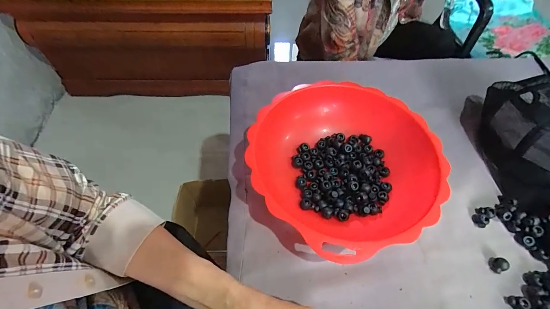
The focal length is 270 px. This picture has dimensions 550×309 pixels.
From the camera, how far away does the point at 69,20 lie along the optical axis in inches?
38.18

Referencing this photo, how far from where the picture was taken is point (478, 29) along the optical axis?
0.821 meters

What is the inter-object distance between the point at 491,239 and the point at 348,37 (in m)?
0.534

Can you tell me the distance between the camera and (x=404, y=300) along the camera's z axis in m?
0.313

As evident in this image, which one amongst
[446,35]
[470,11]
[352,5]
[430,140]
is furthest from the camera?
[470,11]

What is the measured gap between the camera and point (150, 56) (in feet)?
3.566

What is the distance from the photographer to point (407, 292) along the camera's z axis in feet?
1.042

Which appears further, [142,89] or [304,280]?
[142,89]

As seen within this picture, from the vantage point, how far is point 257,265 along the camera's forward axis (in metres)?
0.325

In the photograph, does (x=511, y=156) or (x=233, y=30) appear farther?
(x=233, y=30)

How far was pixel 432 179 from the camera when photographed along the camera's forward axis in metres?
0.333

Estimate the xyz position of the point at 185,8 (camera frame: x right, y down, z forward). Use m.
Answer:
(-0.298, -0.487, 0.905)

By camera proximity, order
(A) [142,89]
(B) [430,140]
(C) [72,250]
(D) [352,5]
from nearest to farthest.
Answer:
(C) [72,250], (B) [430,140], (D) [352,5], (A) [142,89]

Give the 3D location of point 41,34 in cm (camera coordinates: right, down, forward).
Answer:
(-86.4, -44.6, 100.6)

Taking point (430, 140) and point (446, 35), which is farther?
point (446, 35)

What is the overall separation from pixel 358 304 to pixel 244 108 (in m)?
0.335

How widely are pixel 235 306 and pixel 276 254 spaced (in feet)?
0.278

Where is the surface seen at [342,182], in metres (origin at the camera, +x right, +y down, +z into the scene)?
(0.095, 0.040, 0.383)

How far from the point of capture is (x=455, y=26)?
100.5cm

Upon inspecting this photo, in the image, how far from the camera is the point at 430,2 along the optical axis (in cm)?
103.3

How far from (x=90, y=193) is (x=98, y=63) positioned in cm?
105.6

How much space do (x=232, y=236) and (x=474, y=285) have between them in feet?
0.986

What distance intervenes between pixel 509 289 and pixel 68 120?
1.631m
